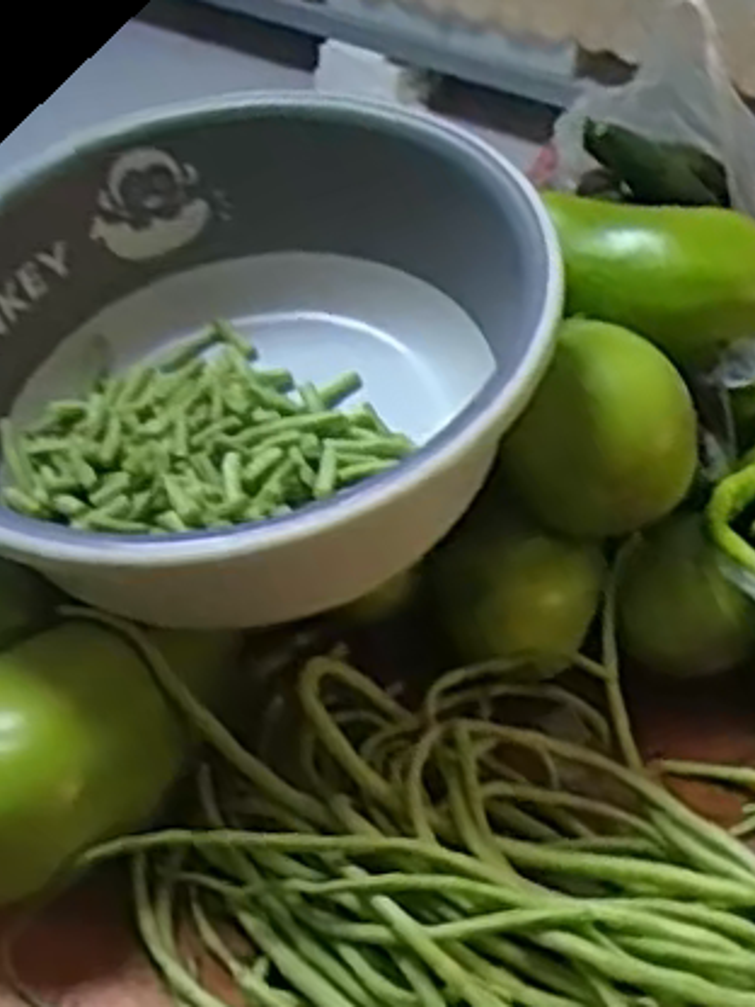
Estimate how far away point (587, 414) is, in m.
0.613
